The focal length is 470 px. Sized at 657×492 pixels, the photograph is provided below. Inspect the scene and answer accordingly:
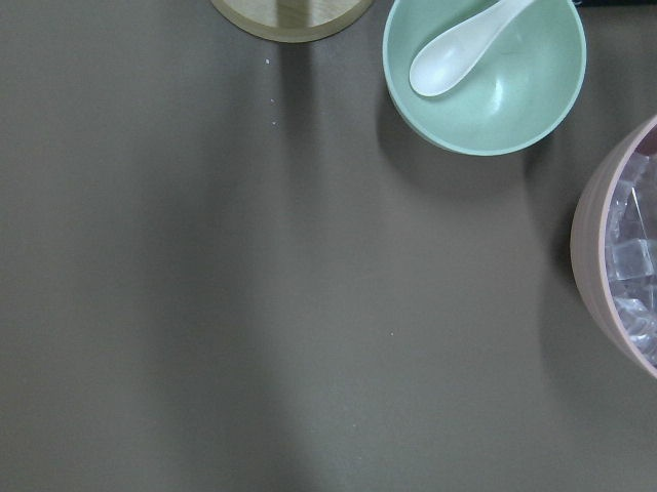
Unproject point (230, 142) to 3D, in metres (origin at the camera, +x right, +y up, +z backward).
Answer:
(-0.075, 0.077, -0.358)

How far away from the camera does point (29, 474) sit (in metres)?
0.350

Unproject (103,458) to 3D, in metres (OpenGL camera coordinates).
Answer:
(-0.169, -0.160, -0.353)

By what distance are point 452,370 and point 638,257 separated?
0.491 ft

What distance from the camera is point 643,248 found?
0.313 m

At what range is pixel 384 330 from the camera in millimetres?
362

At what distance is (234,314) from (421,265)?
14.7cm

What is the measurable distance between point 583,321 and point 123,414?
0.357m

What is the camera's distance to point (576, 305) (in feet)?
1.206

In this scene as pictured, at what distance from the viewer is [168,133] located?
357 mm

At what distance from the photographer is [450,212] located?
1.196 ft

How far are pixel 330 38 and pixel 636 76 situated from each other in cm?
24.3

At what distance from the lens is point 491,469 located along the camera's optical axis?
36.4 centimetres

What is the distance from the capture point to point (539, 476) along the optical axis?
366 mm

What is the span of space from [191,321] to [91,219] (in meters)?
0.106

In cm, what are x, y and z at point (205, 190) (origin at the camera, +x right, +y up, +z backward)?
(-9.3, 4.1, -35.7)

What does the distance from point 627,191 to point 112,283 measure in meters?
0.369

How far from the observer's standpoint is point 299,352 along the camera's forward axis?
360 mm
